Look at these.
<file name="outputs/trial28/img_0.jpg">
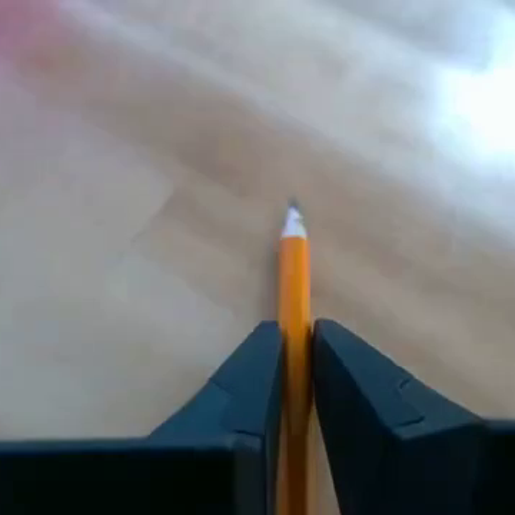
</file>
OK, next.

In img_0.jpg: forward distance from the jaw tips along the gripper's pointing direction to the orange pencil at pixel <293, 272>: 0.02 m
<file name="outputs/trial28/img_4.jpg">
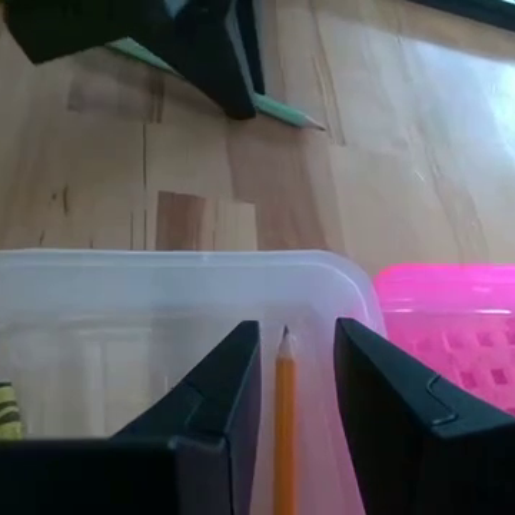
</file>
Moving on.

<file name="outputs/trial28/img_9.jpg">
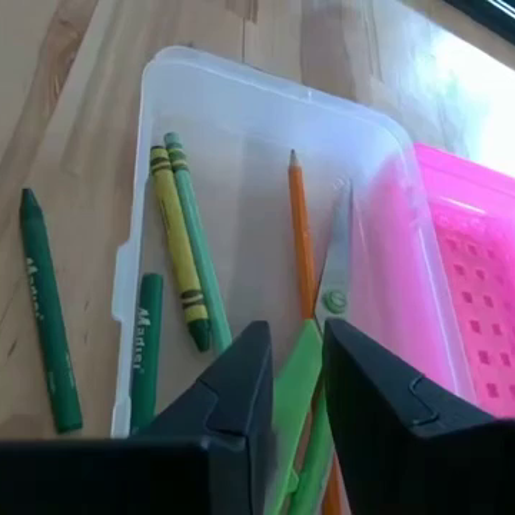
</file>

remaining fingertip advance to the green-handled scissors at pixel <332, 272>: 0.11 m
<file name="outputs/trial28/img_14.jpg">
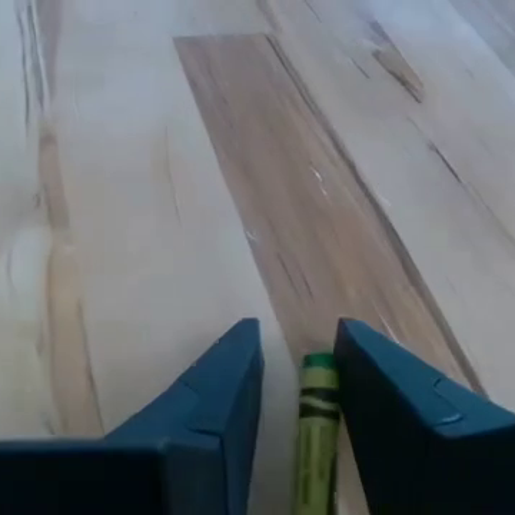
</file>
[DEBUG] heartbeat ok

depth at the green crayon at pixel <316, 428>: 0.09 m
